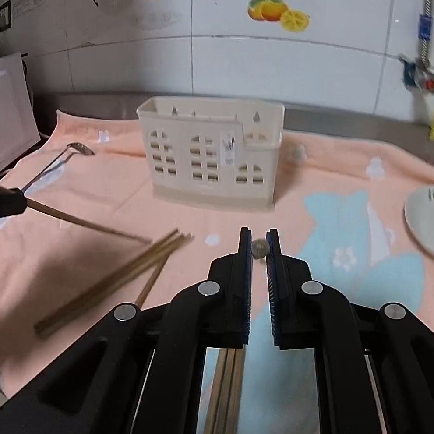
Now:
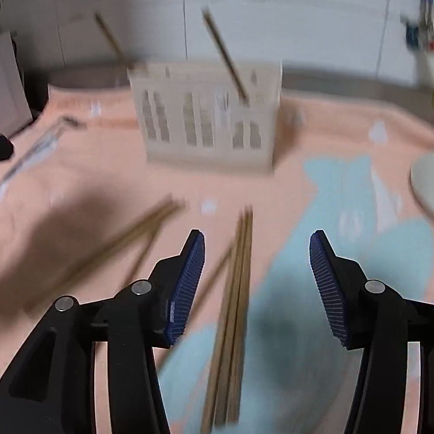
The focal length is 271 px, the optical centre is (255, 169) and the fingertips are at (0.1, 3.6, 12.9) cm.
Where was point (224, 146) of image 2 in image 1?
[228, 182]
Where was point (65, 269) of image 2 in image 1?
[75, 291]
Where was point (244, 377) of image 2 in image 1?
[242, 396]
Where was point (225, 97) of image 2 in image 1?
[230, 138]
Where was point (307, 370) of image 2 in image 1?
[302, 388]
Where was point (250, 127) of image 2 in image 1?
[253, 165]
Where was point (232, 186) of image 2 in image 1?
[235, 220]
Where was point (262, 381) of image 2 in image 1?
[259, 399]
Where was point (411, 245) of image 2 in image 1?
[402, 275]
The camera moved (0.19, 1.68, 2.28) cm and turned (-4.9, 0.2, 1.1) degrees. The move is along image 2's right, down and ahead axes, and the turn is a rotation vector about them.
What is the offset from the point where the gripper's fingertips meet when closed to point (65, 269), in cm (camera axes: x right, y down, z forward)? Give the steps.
Same point in image 1: (75, 291)
Lens distortion: too large to triangulate
Depth by eye ≈ 23.3 cm
Right of the camera ≈ -21.4 cm
Down from the camera ≈ 11.3 cm
From the fingertips = (right, down, depth) - fingertips = (-21.4, 11.3, 23.3) - (0.1, 3.6, 12.9) = (-21.5, 7.7, 10.4) cm
Would the fingertips close on that exact spot? no
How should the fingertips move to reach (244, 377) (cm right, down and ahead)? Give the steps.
Same point in image 1: (242, 396)
Lens distortion: too large to triangulate
Depth by eye ≈ 17.2 cm
Right of the camera ≈ -0.9 cm
Down from the camera ≈ 17.0 cm
From the fingertips = (right, down, depth) - fingertips = (-0.9, 17.0, 17.2) - (0.1, 3.6, 12.9) = (-1.0, 13.4, 4.3) cm
Would the fingertips close on that exact spot? no
